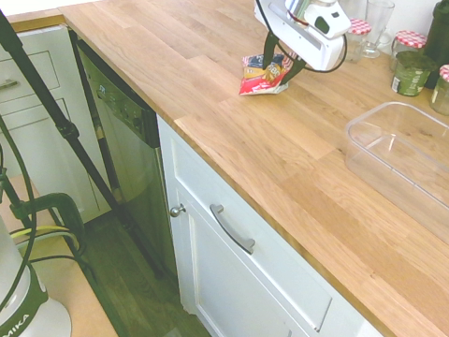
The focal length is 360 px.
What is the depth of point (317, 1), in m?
0.63
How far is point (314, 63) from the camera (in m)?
0.70
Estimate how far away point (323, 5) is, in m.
0.64
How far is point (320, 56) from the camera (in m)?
0.68
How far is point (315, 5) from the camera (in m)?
0.63
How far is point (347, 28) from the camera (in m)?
0.67
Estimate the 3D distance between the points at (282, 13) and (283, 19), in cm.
1.1
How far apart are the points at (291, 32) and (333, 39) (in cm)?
9.2
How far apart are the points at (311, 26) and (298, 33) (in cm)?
4.9
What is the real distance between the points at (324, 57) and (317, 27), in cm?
5.8
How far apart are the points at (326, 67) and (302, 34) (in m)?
0.08
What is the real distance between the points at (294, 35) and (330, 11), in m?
0.09
